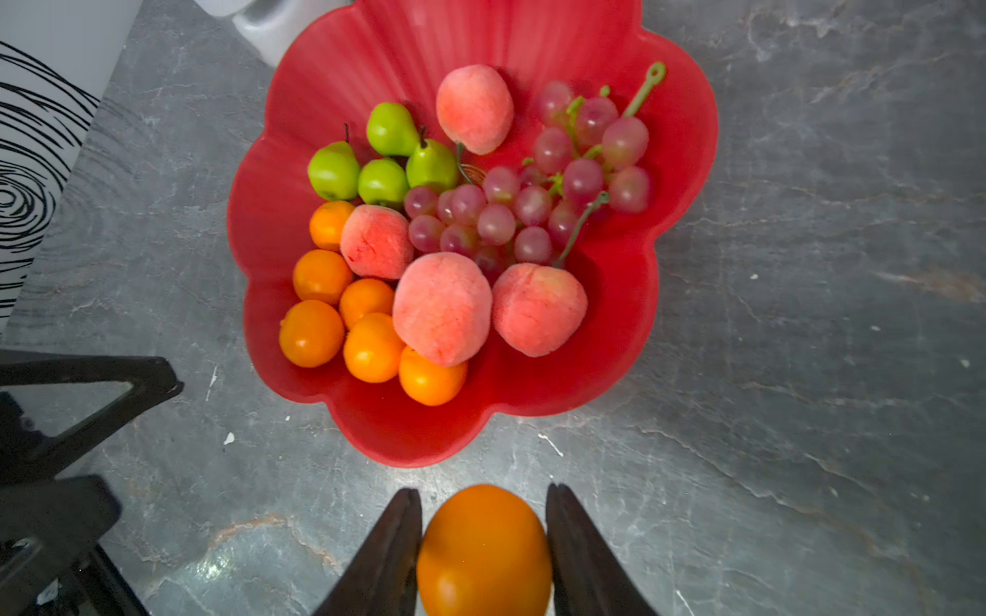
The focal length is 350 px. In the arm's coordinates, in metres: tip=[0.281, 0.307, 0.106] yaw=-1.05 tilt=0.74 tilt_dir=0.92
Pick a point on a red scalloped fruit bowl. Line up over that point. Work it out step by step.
Red scalloped fruit bowl: pixel (678, 139)
Where the gripper would land: (478, 502)
Offset right in the picture ≈ 0.071 m
Offset up in the picture ≈ 0.120 m
Picture right, in the arm's axes = (cos(yaw), sin(yaw)) = (cos(-1.05), sin(-1.05)) = (0.498, -0.867)
Picture up, in the arm's axes = (-sin(yaw), cos(yaw)) = (0.867, 0.498)
Move = offset right * picture right + offset up * picture up = 0.071 * (0.498, -0.867) + 0.120 * (0.867, 0.498) = (0.139, -0.002) m
Goal = tip + move = (0.281, 0.307) + (0.139, -0.002) = (0.420, 0.305) m
Distance to move = sqrt(0.139^2 + (-0.002)^2) = 0.139 m
Already lined up (within 0.02 m)? 0.139 >= 0.02, so no
